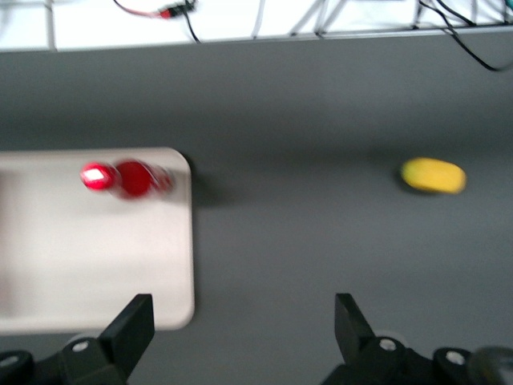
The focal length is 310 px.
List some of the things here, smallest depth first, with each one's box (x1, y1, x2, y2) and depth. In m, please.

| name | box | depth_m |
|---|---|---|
| red bottle | [80, 160, 172, 200] | 0.333 |
| yellow object | [401, 157, 467, 194] | 0.439 |
| white tray | [0, 148, 194, 334] | 0.469 |

